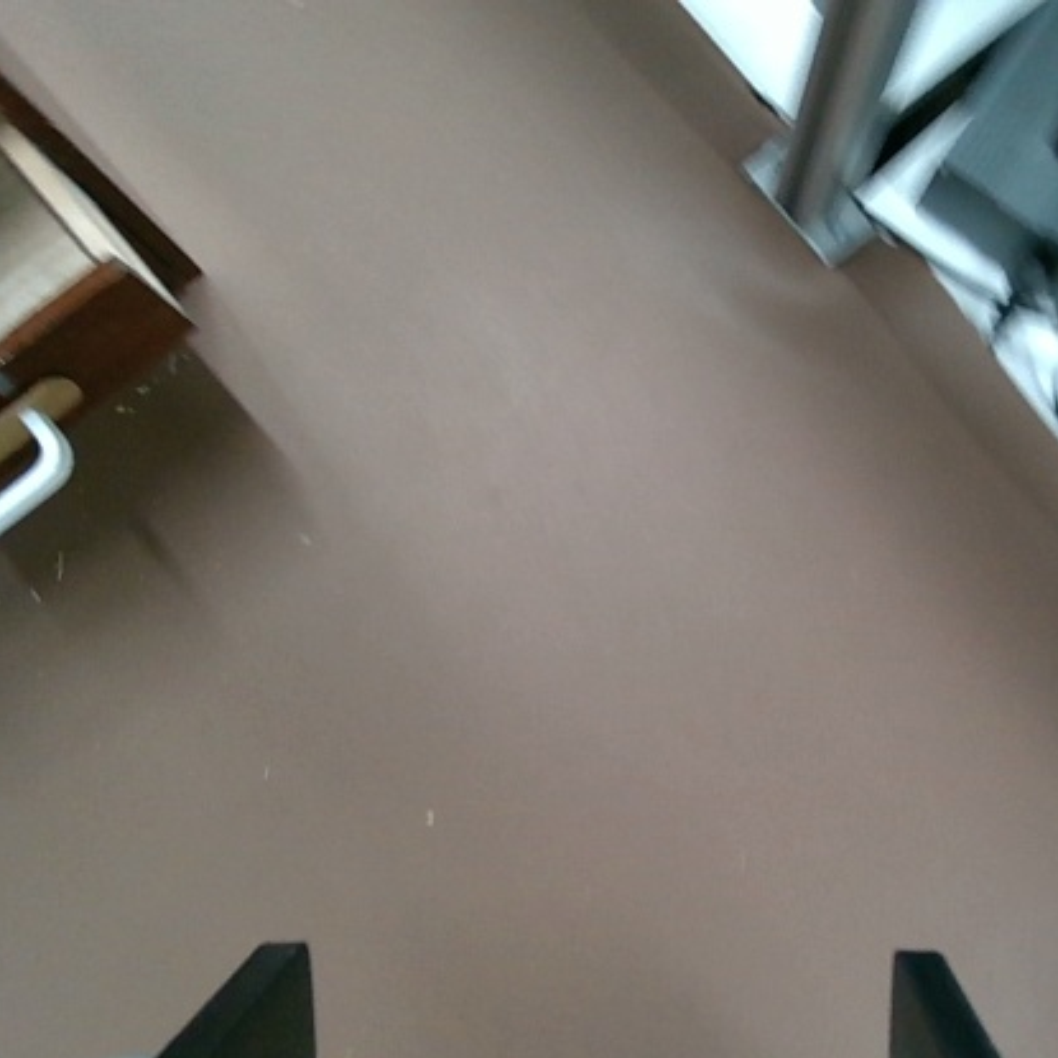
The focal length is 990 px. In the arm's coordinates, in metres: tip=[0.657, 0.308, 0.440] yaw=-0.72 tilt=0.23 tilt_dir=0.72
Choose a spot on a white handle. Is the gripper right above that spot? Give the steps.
White handle: pixel (44, 478)
Where the gripper would land: (632, 796)
Gap right in the picture ≈ -0.270 m
Gap up in the picture ≈ 0.161 m
Picture right, in the arm's axes = (cos(yaw), sin(yaw)) = (cos(-0.72), sin(-0.72)) = (0.752, -0.659)
Picture up, in the arm's axes = (-sin(yaw), cos(yaw)) = (0.659, 0.752)
Move = gap right × picture right + gap up × picture up = -0.270 × (0.752, -0.659) + 0.161 × (0.659, 0.752) = (-0.097, 0.299) m
New position = tip + move = (0.657, 0.308) + (-0.097, 0.299) = (0.560, 0.607) m
Distance to move = √((-0.097)² + 0.299²) = 0.314 m
Lined up (within 0.02 m)? 0.314 ≥ 0.02, so no
